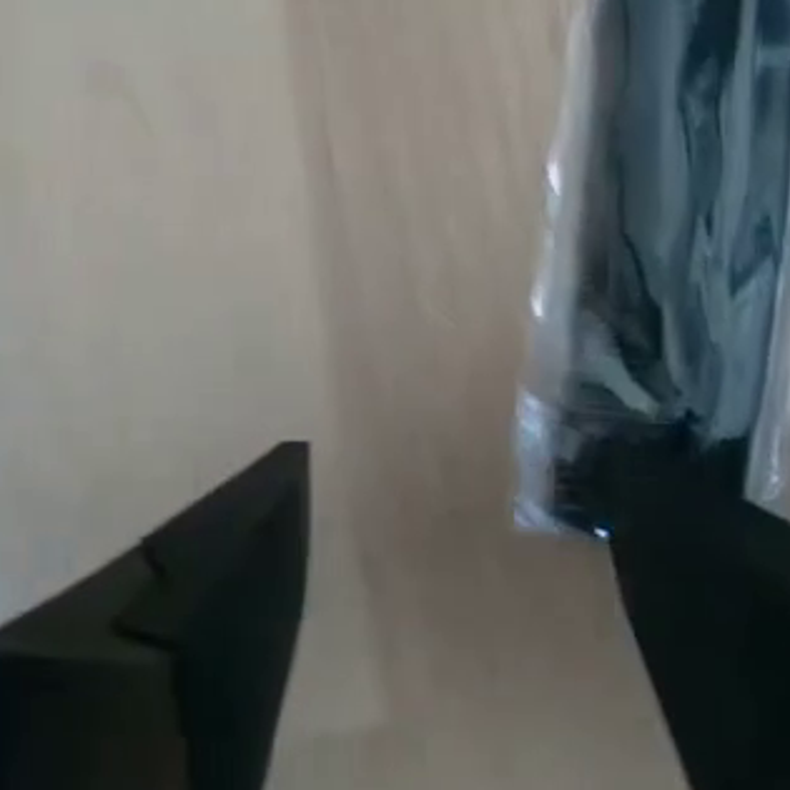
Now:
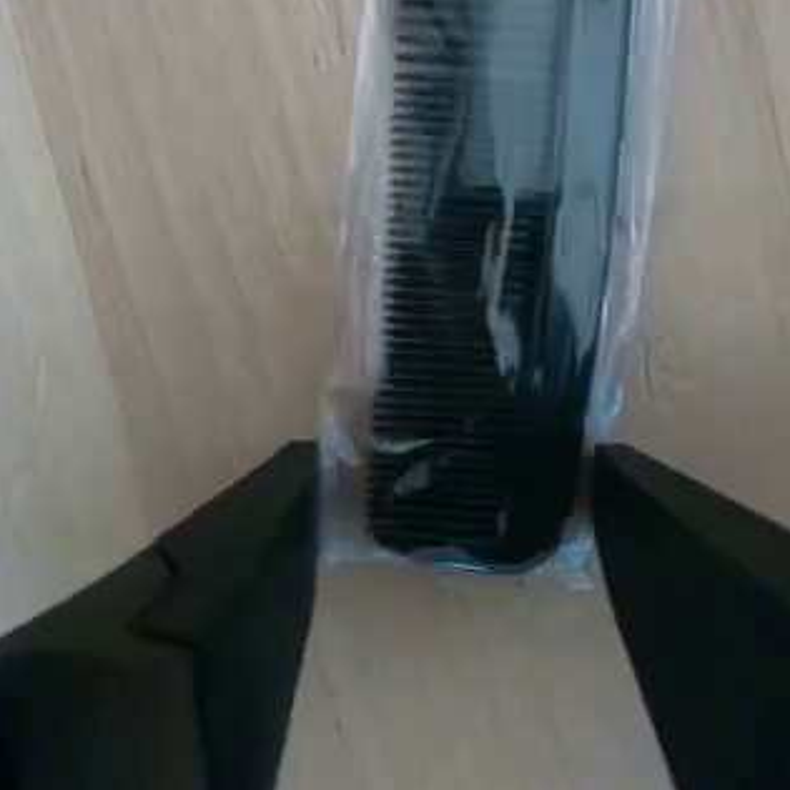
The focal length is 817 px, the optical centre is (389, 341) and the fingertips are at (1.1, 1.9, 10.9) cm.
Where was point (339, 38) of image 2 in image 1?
[551, 38]
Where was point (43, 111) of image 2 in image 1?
[306, 92]
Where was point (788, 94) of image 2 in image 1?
out of view
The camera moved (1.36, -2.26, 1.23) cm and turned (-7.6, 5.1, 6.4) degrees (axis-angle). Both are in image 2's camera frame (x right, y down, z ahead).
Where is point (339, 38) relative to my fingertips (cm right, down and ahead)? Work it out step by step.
Same point in image 1: (551, 38)
Lens distortion: small
Corrected for the turn = (551, 38) rotated by (7.6, -5.1, -6.4) degrees = (442, -101)
Disparity in y = -101 - 38 = -139 px
Pixels from centre = -101 - 341 = -442 px
Depth = (focal length * move down - pixels from centre * move ahead) / disparity = (817 * (-2.26) - (-442) * 1.23) / (-139) = (-1846.42 - (-543.66)) / (-139) = -1302.76 / (-139) = 9.4 cm
Right of the camera = (x - centre x) * depth / focal length = (339 - 389) * 9.4 / 817 = -0.6 cm
Down from the camera = (y - centre y) * depth / focal length = (38 - 341) * 9.4 / 817 = -3.5 cm
Offset = (right, down, depth) - fingertips = (-0.6, -3.5, 9.4) - (1.1, 1.9, 10.9) = (-1.7, -5.4, -1.5) cm
Would the fingertips close on that exact spot? no
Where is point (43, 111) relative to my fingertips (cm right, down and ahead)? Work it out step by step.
Same point in image 1: (306, 92)
Lens distortion: small
Corrected for the turn = (306, 92) rotated by (7.6, -5.1, -6.4) degrees = (190, -21)
Disparity in x = 190 - 43 = 147 px
Pixels from centre = 190 - 389 = -199 px
Depth = (focal length * move right - pixels from centre * move ahead) / disparity = (817 * 1.36 - (-199) * 1.23) / 147 = (1111.12 - (-244.77)) / 147 = 1355.89 / 147 = 9.2 cm
Right of the camera = (x - centre x) * depth / focal length = (43 - 389) * 9.2 / 817 = -3.9 cm
Down from the camera = (y - centre y) * depth / focal length = (111 - 341) * 9.2 / 817 = -2.6 cm
Offset = (right, down, depth) - fingertips = (-3.9, -2.6, 9.2) - (1.1, 1.9, 10.9) = (-5.0, -4.5, -1.7) cm
Would the fingertips close on that exact spot? no
